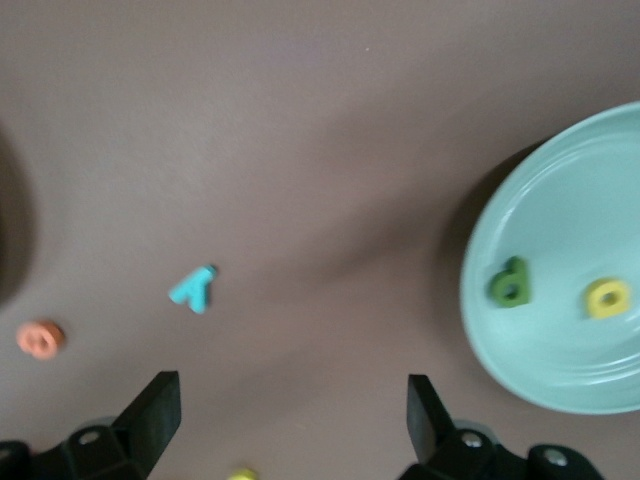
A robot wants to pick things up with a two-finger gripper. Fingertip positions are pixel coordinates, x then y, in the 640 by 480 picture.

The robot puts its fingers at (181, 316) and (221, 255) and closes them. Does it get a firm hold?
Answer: Yes

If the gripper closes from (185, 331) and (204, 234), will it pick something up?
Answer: Yes

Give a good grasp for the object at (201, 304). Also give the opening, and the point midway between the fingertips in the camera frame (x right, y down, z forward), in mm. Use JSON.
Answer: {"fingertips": [[184, 265], [208, 314]], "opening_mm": 39, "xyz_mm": [-86, 33, 265]}

